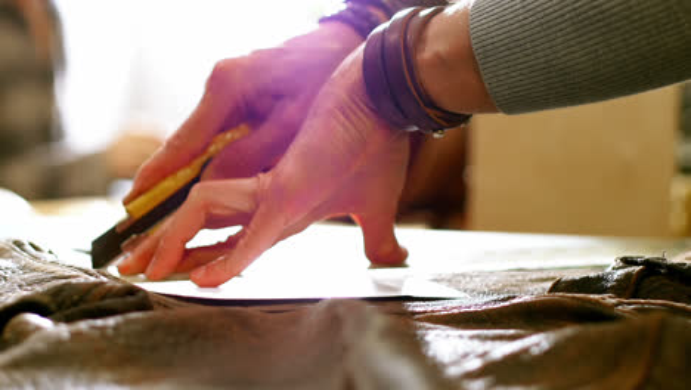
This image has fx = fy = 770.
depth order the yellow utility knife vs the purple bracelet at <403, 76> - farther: the yellow utility knife
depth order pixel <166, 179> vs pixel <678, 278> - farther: pixel <166, 179>
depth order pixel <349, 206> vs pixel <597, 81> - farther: pixel <349, 206>
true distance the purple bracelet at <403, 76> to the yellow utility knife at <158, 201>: 16.7 cm
